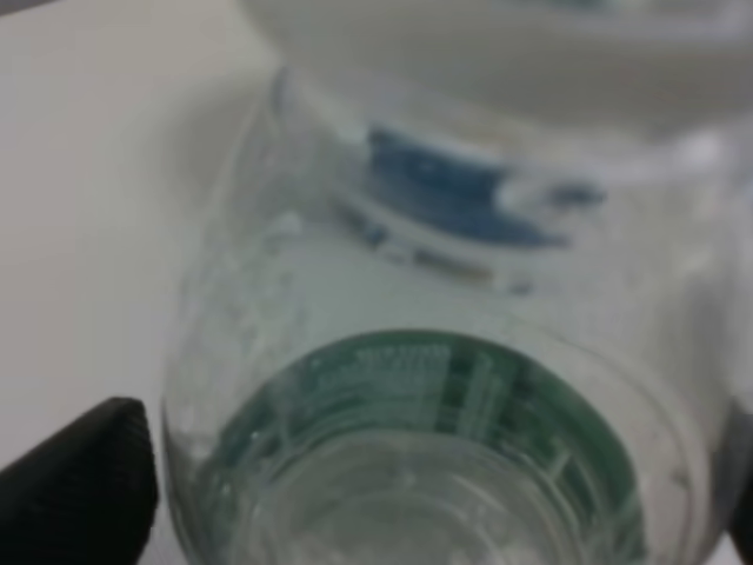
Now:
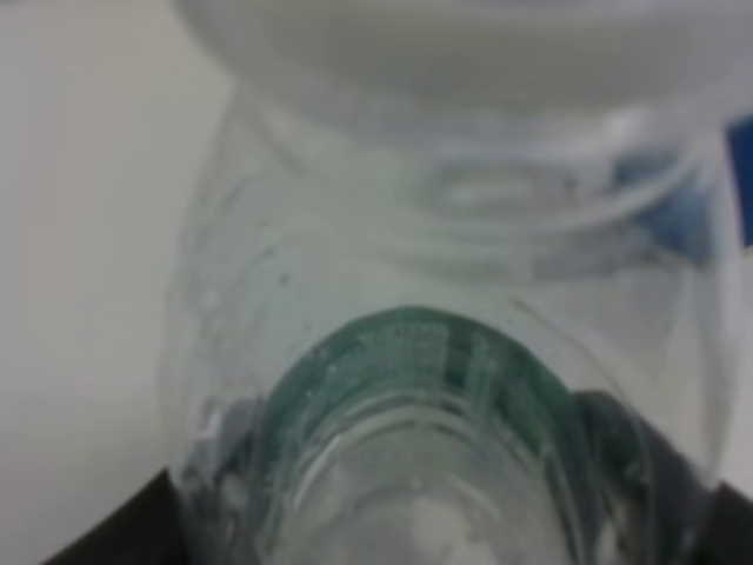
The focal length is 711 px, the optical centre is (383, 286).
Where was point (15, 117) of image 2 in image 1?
out of view
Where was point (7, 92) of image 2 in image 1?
out of view
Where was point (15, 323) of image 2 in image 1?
out of view
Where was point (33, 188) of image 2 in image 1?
out of view
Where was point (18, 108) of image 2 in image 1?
out of view
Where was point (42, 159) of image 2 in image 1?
out of view
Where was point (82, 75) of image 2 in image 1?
out of view
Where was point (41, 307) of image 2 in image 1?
out of view
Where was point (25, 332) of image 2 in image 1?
out of view
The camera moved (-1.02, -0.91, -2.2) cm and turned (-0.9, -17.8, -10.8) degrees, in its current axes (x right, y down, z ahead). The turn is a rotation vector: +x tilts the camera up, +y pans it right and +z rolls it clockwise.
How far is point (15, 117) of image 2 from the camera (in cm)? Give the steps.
In image 1: out of view, so can't triangulate
Depth ≈ 24.9 cm
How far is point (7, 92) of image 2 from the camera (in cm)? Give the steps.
In image 1: out of view, so can't triangulate
Depth ≈ 25.7 cm
